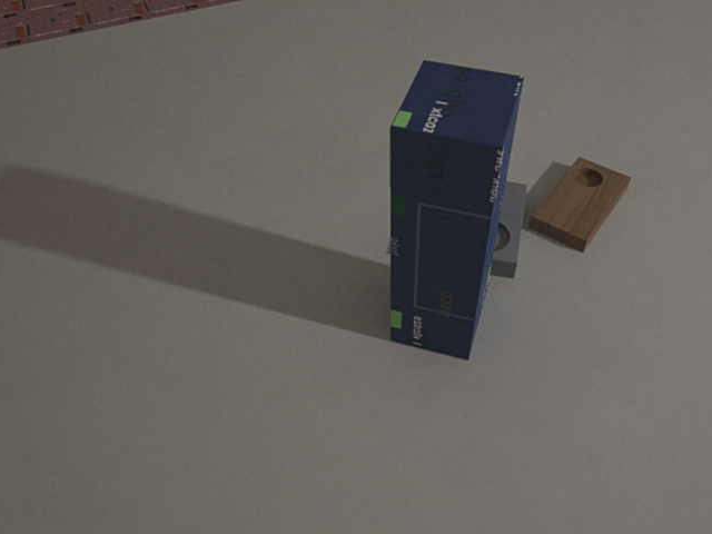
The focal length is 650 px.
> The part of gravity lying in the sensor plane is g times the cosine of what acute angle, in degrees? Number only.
49
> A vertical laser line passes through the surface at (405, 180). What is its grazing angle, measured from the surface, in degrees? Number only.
0
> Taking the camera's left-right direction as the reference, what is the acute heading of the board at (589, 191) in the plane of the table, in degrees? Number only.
53
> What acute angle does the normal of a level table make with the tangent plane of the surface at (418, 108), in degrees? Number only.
90
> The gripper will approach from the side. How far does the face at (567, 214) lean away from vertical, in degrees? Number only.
90
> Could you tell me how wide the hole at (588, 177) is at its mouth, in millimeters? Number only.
23
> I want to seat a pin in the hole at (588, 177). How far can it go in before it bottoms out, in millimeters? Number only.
7
